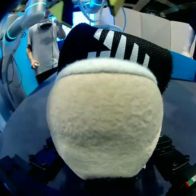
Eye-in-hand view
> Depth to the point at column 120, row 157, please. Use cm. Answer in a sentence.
The point at column 120, row 157 has a depth from the camera of 4.2 cm.
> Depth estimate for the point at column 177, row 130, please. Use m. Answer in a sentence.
The point at column 177, row 130 has a depth from the camera of 0.104 m.
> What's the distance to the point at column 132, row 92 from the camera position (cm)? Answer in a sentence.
The camera sees the point at column 132, row 92 at a depth of 4.0 cm.
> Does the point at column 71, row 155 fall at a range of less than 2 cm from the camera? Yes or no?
no
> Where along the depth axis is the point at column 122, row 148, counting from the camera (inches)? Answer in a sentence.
The distance between the lens and the point at column 122, row 148 is 1.6 in.
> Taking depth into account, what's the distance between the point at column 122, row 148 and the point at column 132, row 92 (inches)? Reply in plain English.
Straight-line distance, the point at column 122, row 148 to the point at column 132, row 92: 1.3 in.
